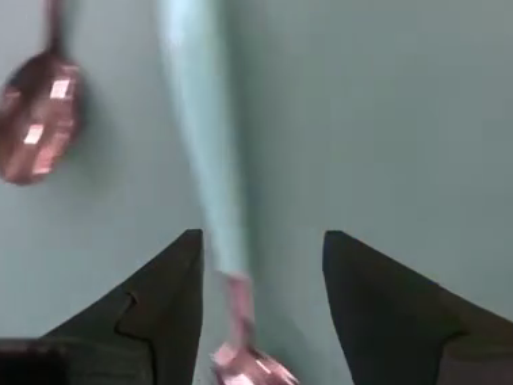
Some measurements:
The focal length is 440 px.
Operator: Once the image is turned upside down by a half-turn rotation, is the teal-handled spoon at (206, 143) on the left or right of the silver spoon at (34, 128)?
Robot: Left
Operator: Would lifting the silver spoon at (34, 128) straight up in the picture leave it on the left side of the image?
Robot: Yes
